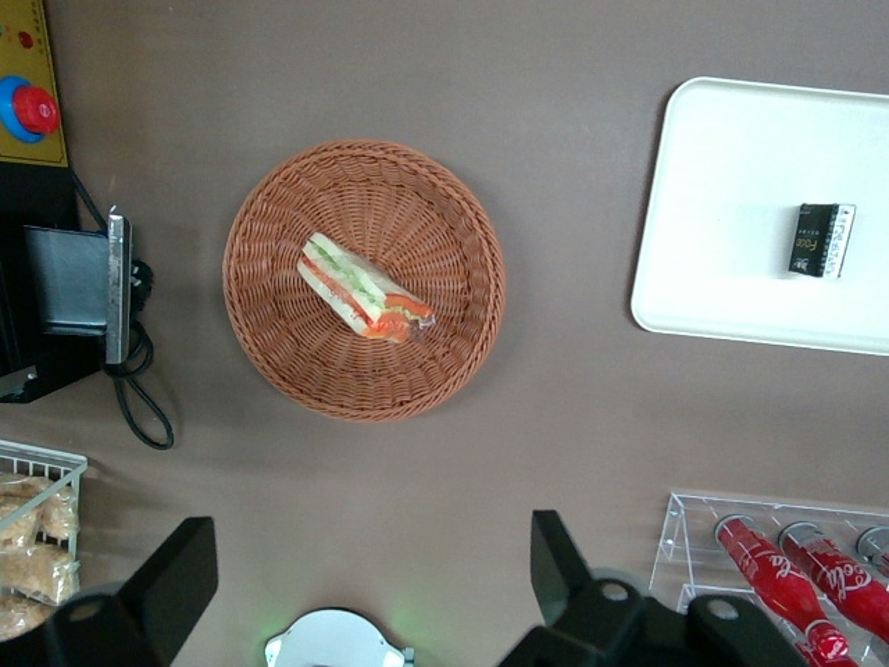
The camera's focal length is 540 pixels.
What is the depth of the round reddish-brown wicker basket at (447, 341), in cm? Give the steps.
True span ≈ 29.4 cm
Edge pixels: (222, 281), (504, 281)
Apparent span = 504 − 222 = 282 px
Depth = focal length × true span / apparent span = 540 × 29.4 / 282 = 56.3 cm
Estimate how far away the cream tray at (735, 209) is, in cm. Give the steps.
True span ≈ 26.9 cm
Edge pixels: (757, 342), (784, 86)
Apparent span = √((784 − 757)² + (342 − 86)²) = 257 px
Depth = focal length × true span / apparent span = 540 × 26.9 / 257 = 56.5 cm
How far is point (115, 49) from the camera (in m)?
0.557
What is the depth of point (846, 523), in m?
0.667
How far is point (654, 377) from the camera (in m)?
0.628
